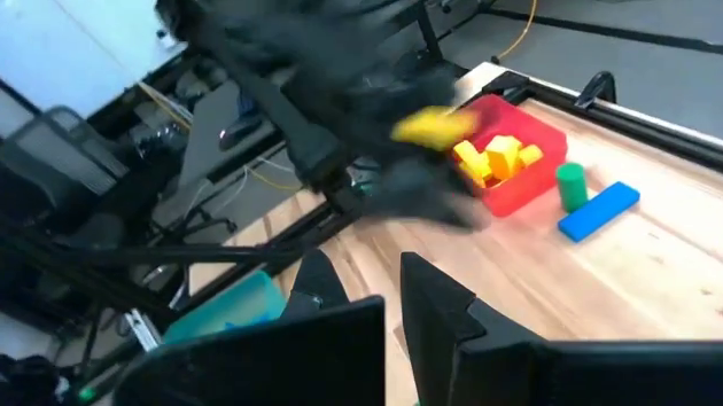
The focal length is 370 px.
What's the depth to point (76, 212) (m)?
Approximately 2.085 m.
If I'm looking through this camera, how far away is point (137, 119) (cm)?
The camera is 288.8 cm from point (137, 119).
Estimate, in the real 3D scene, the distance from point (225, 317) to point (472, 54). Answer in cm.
That's roughly 245.7 cm.
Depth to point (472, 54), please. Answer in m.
Point (472, 54) sits about 2.507 m away.
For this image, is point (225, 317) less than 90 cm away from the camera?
Yep.
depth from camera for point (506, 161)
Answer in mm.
I'd say 504 mm.
